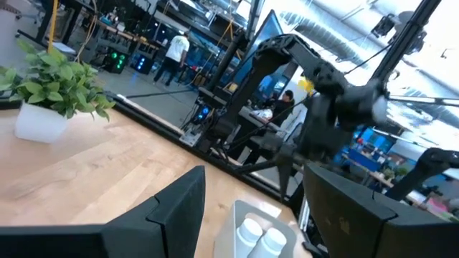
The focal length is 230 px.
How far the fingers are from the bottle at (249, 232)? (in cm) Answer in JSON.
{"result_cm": 29.8}
